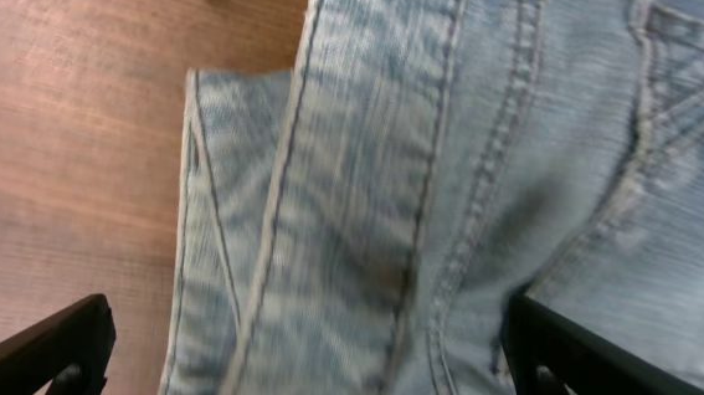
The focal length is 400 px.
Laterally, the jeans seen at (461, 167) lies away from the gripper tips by 5 cm to the right.
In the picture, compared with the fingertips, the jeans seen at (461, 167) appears higher.
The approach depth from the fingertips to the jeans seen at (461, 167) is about 5 cm.
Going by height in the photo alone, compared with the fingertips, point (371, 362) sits lower.
